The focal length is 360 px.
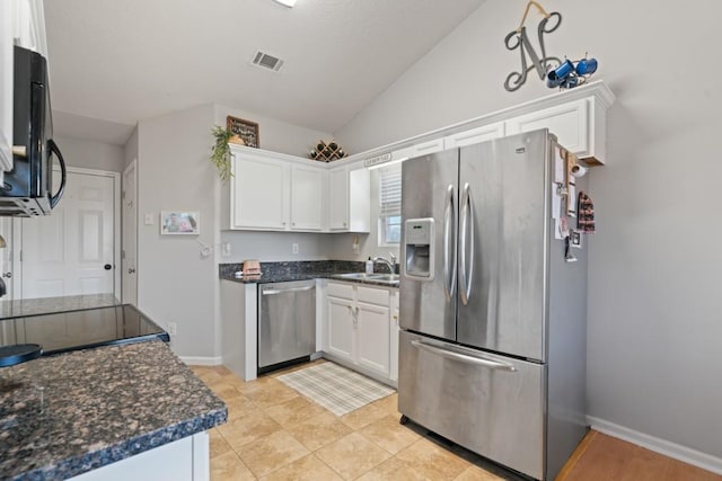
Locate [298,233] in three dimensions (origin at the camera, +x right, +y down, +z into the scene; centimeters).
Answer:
(-75, -8, 425)

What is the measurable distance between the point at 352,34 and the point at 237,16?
38.0 inches

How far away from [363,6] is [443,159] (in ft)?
5.27

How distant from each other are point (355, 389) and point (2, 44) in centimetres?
293

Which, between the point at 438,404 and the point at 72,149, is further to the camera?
the point at 72,149

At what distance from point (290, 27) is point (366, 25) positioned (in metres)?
0.65

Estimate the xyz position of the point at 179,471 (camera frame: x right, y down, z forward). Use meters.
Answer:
(-0.33, 0.43, 0.65)

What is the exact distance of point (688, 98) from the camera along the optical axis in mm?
2105

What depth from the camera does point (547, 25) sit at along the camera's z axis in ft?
8.94

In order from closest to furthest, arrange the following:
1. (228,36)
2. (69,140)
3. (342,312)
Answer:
(228,36) < (342,312) < (69,140)

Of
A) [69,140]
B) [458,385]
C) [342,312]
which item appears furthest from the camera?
[69,140]

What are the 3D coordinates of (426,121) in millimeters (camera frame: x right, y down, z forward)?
(655, -1186, 3521)

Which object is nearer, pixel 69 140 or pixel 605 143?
pixel 605 143

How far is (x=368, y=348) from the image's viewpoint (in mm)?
3156

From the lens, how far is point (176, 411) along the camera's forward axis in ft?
2.20

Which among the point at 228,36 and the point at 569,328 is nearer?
the point at 569,328

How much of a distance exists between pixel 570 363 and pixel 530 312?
1.92 ft

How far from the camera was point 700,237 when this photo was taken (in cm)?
207

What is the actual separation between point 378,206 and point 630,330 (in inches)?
97.9

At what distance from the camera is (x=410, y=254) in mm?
2393

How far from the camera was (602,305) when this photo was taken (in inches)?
94.5

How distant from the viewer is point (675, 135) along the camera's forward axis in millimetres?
2150

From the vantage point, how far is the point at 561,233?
1.91 metres
